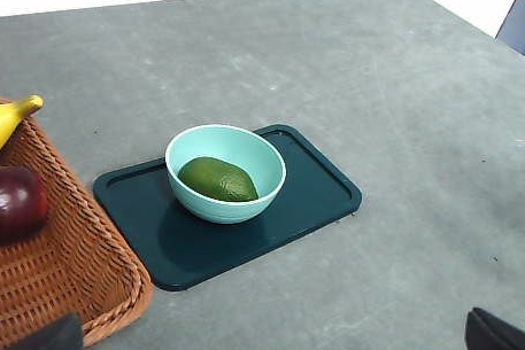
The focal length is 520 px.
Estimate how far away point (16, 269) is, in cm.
44.2
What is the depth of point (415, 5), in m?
1.077
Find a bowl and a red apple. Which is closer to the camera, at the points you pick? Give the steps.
Bowl: pixel (228, 142), depth ≈ 56.4 cm
Red apple: pixel (6, 199), depth ≈ 42.2 cm
Depths: 42.2 < 56.4
Closer: red apple
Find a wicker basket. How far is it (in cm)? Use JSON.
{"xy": [77, 265], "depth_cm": 44.2}
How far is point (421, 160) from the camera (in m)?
0.693
